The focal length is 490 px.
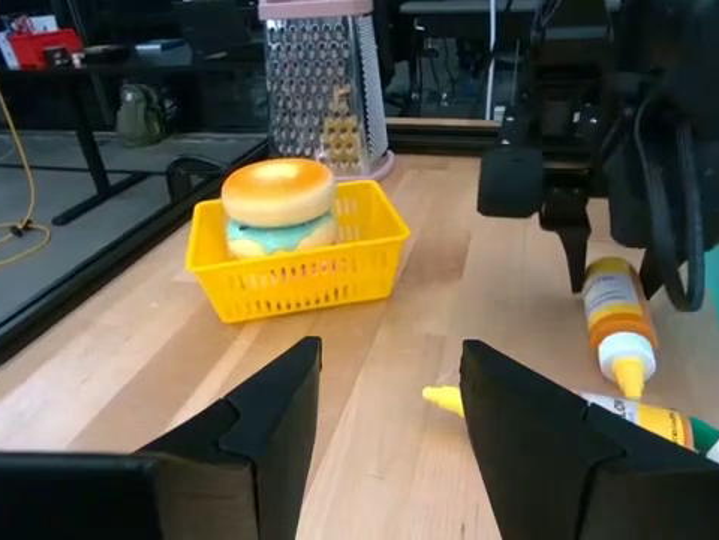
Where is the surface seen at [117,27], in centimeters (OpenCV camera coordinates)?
(-166.9, -166.8, 327.6)

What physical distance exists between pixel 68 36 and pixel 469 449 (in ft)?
8.57

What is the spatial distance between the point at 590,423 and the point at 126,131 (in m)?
3.93

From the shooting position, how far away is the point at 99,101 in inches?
137.60

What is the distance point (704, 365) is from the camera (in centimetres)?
29.4

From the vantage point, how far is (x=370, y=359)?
0.31m

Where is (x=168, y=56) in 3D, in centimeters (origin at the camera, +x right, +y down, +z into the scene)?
(-84.0, -93.8, 209.9)

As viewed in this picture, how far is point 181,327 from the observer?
34.9 centimetres

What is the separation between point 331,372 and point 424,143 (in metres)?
0.42

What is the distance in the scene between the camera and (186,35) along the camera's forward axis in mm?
2035

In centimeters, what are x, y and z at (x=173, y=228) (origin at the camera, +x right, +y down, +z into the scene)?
(-18.8, -4.2, 48.3)

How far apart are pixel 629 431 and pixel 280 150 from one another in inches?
21.60

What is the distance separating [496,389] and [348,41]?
1.608 feet

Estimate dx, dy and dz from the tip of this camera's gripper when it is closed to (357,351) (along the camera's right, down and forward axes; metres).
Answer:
(-0.008, 0.033, 0.208)

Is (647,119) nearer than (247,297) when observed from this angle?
Yes

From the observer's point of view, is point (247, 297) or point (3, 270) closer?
point (247, 297)

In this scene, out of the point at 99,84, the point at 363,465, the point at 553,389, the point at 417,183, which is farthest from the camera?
the point at 99,84

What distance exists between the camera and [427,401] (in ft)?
0.92

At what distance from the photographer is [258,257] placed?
33.6 centimetres

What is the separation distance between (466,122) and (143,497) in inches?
29.12

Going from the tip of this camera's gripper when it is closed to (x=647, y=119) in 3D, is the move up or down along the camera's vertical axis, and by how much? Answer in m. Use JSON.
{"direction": "up", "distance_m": 0.090}

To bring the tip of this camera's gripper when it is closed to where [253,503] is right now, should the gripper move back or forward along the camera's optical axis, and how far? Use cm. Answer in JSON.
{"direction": "back", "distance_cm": 5.3}

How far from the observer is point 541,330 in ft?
1.07

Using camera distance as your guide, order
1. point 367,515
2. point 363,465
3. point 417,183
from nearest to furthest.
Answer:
point 367,515, point 363,465, point 417,183

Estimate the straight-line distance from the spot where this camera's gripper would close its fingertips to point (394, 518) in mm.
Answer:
144

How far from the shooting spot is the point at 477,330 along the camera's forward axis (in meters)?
0.33

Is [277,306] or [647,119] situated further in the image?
[277,306]
